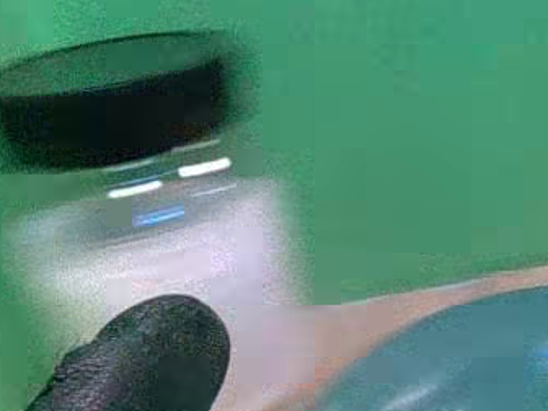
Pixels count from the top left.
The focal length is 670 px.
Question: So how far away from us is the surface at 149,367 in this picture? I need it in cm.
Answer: around 8 cm

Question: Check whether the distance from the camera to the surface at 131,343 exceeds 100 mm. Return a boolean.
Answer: false

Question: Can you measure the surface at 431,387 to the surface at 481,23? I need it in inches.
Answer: around 7 in

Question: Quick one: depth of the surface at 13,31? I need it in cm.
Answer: around 33 cm

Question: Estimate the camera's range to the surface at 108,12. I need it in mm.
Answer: around 327 mm

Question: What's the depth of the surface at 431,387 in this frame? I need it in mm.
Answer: around 256 mm

